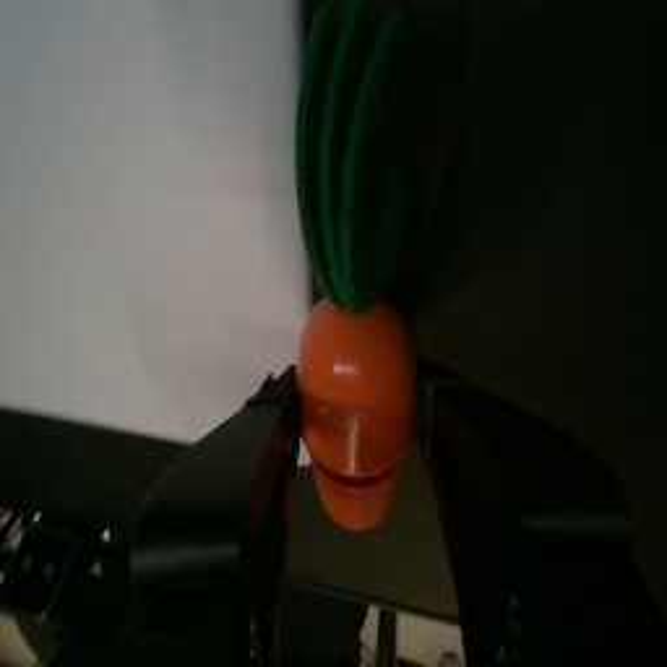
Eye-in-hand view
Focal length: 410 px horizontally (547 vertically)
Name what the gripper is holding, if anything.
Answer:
A toy carrot
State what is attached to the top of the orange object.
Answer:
Green leaves
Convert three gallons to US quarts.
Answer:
Three US gallons equal 12 US quarts.
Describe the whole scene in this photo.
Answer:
A black two-fingered gripper holds a shiny orange toy carrot with green felt-like leaves. Behind it are a plain pale surface on the left and a very dark area on the right. The lighting is dim, and some unclear objects are visible along the bottom edge.
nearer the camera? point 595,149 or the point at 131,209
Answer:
point 595,149
